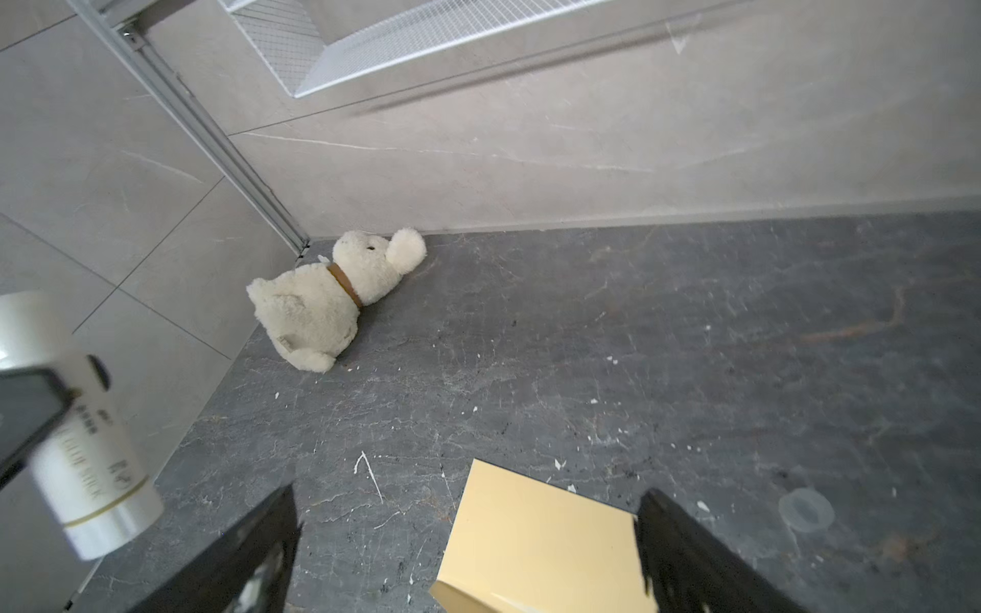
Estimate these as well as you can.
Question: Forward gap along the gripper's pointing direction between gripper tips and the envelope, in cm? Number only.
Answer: 13.0

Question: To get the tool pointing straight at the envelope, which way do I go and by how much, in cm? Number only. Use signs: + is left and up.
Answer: [-6.5, -24.6]

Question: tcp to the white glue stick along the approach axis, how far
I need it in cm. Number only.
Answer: 2.6

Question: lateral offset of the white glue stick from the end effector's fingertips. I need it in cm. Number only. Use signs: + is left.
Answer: +13.7

